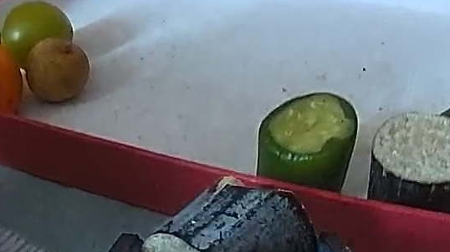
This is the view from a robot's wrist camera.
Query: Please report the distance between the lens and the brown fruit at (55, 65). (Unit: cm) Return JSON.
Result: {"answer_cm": 26.8}
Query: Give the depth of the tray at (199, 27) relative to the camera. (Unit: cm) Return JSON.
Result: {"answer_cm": 32.8}
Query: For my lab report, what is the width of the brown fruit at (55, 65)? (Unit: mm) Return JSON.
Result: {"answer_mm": 29}
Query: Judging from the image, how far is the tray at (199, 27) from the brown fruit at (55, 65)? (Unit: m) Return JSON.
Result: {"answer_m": 0.088}
